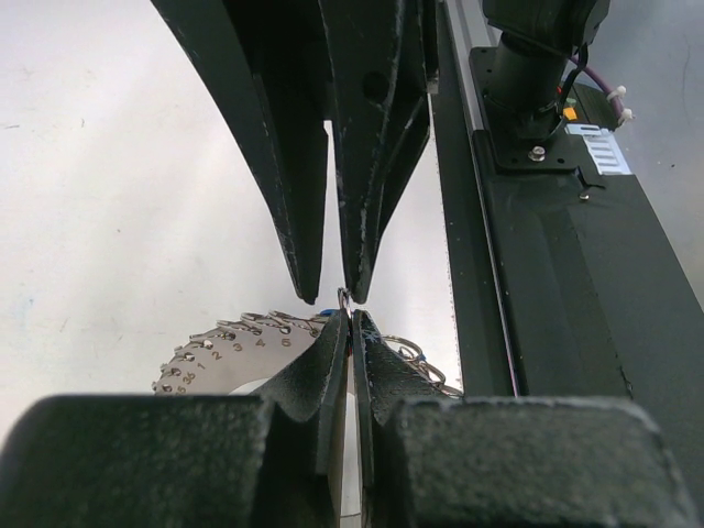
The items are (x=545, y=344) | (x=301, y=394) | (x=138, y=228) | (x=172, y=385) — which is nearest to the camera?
(x=301, y=394)

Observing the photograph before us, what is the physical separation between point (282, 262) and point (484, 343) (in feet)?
0.50

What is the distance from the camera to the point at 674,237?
32.7 centimetres

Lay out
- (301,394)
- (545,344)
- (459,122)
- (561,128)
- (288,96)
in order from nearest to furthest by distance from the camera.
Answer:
(301,394)
(288,96)
(545,344)
(561,128)
(459,122)

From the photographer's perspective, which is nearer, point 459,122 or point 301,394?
point 301,394

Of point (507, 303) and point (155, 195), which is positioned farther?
point (155, 195)

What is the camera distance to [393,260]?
1.051ft

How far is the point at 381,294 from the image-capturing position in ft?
0.99

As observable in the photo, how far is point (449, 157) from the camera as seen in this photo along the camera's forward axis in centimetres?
39.3

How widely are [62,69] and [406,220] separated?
43.2cm

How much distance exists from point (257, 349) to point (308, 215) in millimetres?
54

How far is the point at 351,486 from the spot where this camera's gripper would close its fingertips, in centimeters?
12.9

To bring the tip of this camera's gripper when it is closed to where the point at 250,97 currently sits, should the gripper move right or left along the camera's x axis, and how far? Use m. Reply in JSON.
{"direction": "left", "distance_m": 0.029}

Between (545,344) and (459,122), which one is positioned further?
(459,122)

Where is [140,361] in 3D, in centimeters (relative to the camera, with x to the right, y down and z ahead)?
(-13.7, 5.8, 27.4)

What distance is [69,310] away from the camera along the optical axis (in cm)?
29.6

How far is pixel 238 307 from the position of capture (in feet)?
0.97

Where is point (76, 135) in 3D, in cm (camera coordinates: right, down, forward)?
(-26.6, -12.9, 40.8)

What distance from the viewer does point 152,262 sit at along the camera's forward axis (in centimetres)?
32.0

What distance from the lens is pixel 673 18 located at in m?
0.52

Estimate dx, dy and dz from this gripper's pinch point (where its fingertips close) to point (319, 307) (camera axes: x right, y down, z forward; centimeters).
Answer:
(-2.2, 0.8, 14.7)

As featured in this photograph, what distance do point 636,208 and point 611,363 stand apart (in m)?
0.15

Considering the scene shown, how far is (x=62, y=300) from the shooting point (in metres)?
0.30

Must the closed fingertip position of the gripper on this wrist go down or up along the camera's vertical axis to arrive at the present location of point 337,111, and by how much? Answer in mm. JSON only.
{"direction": "up", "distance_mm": 63}

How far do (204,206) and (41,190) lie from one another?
14.7 centimetres

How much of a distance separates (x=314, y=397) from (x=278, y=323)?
0.09 metres

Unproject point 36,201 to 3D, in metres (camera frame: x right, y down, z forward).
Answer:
(-0.266, -0.058, 0.358)
